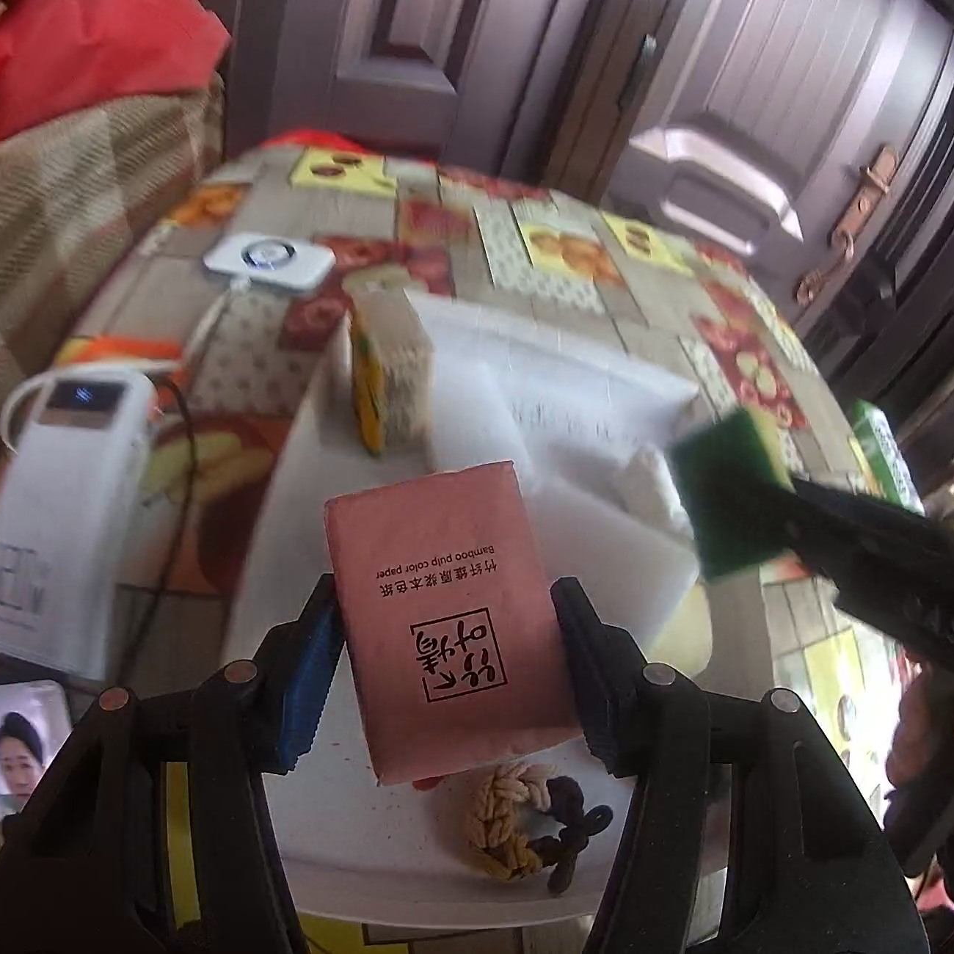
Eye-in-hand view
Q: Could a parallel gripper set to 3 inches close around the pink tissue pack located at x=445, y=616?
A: Yes
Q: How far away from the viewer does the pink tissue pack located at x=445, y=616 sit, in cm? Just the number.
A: 9.4
